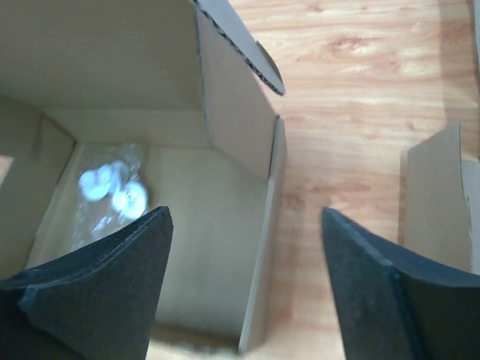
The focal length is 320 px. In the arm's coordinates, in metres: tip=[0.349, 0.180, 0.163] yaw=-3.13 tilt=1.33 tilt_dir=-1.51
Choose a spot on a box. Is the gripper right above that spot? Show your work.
Box: at (70, 78)
Where the gripper would land: (275, 269)
Error right in the image ≈ -0.132 m
Error up in the image ≈ 0.124 m
Image right, in the arm's axes = (cos(yaw), sin(yaw)) = (cos(-3.13), sin(-3.13)) = (-1.000, -0.012)
Image up, in the arm's axes = (-sin(yaw), cos(yaw)) = (0.012, -1.000)
Move = error right × image right + error up × image up = -0.132 × (-1.000, -0.012) + 0.124 × (0.012, -1.000) = (0.133, -0.122) m
Goal = tip + move = (0.349, 0.180) + (0.133, -0.122) = (0.482, 0.058) m
Distance to move = √(0.133² + (-0.122)²) = 0.180 m
Lined up (within 0.02 m)? 0.180 ≥ 0.02, so no
